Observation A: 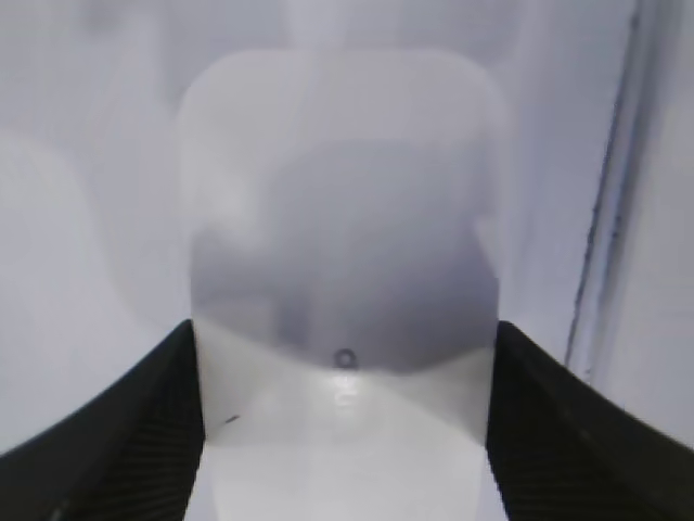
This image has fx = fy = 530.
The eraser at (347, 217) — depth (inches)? 4.2 inches
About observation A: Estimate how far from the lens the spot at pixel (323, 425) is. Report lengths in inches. 4.6 inches
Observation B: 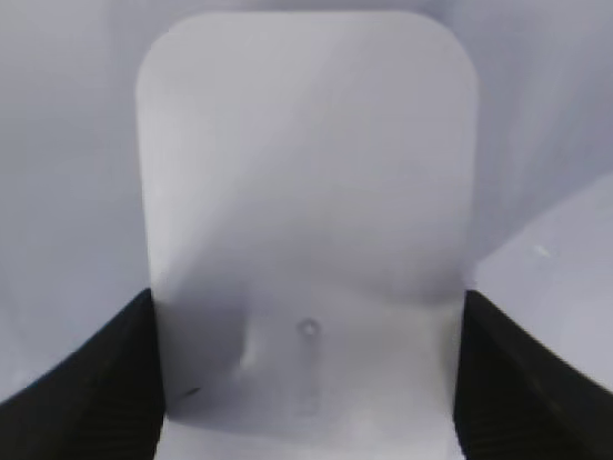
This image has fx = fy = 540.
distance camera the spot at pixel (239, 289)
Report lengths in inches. 4.2 inches
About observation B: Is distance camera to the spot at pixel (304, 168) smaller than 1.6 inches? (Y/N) N
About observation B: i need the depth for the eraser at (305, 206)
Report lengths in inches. 4.0 inches
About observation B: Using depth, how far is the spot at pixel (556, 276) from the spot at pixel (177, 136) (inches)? 4.9 inches
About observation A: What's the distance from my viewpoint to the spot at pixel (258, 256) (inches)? 4.2 inches
